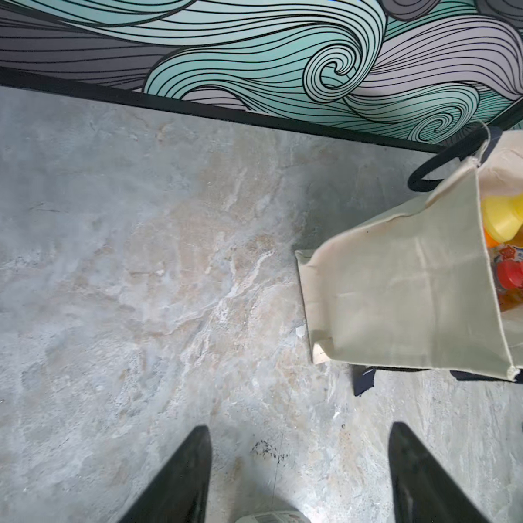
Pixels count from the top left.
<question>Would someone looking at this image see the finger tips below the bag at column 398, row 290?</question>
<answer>Yes.</answer>
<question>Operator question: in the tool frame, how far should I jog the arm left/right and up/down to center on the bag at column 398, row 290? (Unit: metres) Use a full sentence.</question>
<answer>It's 0.09 metres to the right and 0.05 metres down in the gripper's frame.</answer>
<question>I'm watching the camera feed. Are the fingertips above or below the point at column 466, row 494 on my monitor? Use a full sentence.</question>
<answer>In the picture, the fingertips are above the point at column 466, row 494.</answer>
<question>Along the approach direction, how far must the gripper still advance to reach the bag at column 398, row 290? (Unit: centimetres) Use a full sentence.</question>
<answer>The fingertips would draw even with the bag at column 398, row 290 after a forward move of 17 centimetres.</answer>
